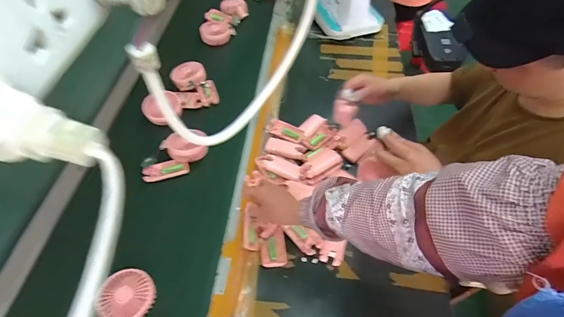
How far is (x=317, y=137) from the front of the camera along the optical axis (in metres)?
0.834

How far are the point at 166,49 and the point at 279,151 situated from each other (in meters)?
0.946

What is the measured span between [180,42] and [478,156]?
125.2 centimetres

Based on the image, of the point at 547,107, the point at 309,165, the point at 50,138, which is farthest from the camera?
the point at 309,165

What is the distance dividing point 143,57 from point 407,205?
1.007 feet

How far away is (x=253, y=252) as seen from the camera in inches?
26.08

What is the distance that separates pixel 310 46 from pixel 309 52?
0.031 meters

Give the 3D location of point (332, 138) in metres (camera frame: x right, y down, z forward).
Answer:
(0.130, -0.052, 0.836)

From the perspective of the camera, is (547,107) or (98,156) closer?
(98,156)

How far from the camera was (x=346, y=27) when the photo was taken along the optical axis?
109.0 centimetres

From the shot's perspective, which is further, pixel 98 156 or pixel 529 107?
pixel 529 107

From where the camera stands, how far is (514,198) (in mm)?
264

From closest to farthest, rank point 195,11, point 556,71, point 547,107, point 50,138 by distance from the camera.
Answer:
point 50,138, point 556,71, point 547,107, point 195,11

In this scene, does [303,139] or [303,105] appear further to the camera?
[303,105]

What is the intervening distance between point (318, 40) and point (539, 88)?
778mm

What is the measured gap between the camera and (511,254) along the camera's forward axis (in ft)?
0.869

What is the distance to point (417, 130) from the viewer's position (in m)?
0.987

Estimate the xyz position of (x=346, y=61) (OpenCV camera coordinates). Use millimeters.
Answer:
(214, -323, 1071)

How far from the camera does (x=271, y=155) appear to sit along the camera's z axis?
76.1 centimetres

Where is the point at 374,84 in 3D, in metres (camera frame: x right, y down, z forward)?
(0.212, -0.170, 0.744)

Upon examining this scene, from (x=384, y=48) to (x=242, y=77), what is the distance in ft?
1.660

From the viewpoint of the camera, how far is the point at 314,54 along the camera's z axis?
3.600 feet

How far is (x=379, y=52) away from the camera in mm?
1089
